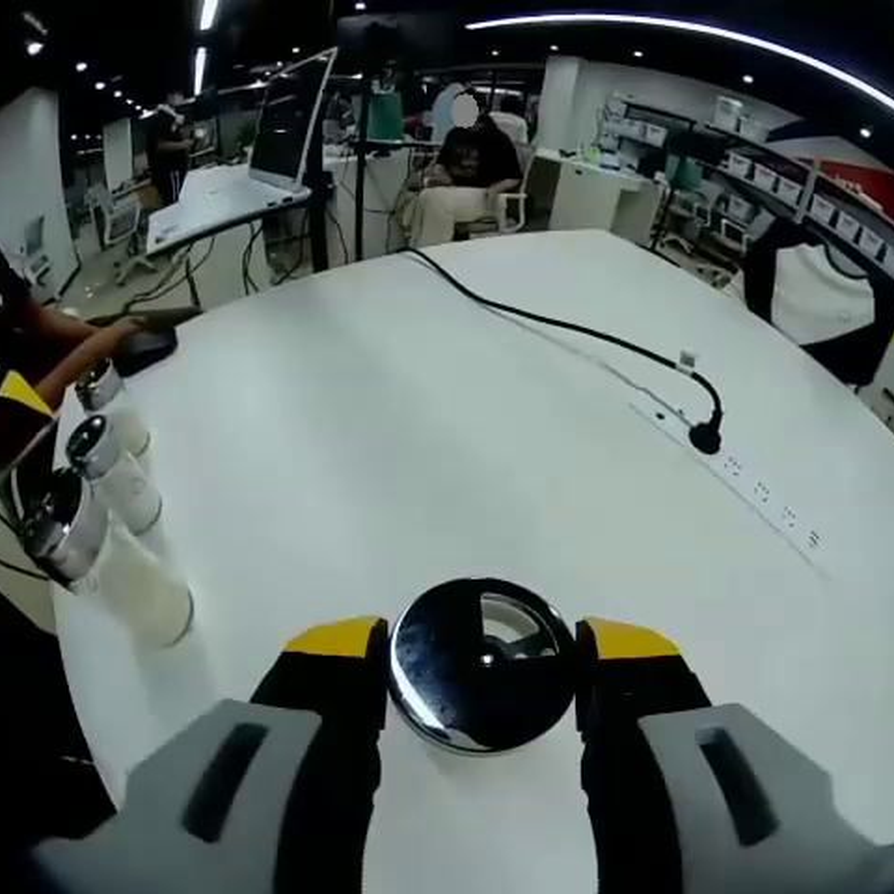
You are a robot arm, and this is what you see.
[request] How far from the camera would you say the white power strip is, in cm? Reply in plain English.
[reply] From the look of it, the white power strip is 34.4cm from the camera.
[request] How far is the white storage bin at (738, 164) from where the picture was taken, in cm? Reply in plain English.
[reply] The white storage bin at (738, 164) has a depth from the camera of 291.2cm.
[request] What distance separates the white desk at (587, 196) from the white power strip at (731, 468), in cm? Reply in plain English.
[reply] As the crow flies, the white desk at (587, 196) to the white power strip at (731, 468) is 323.7cm.
